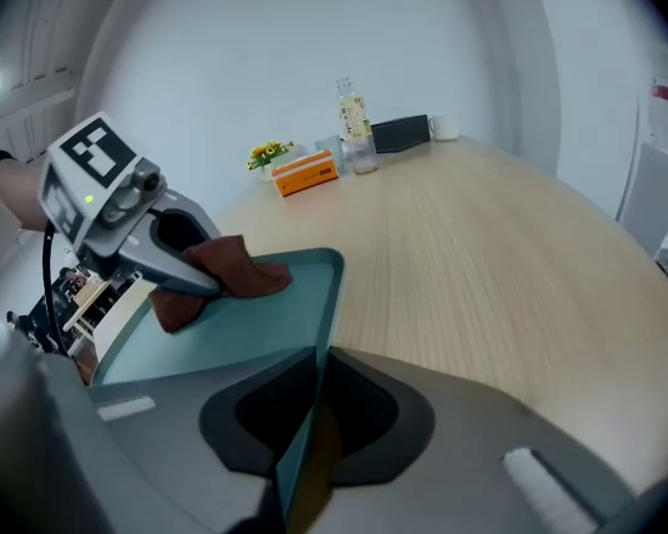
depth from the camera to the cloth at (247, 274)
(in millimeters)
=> about 157 mm
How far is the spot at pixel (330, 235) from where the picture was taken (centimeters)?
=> about 23.2 cm
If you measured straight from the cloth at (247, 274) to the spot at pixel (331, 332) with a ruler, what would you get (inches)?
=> about 3.6 in
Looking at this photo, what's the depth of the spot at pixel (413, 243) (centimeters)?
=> about 17.4 cm
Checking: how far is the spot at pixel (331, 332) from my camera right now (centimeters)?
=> about 13.1 cm
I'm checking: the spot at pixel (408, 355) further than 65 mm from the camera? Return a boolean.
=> true
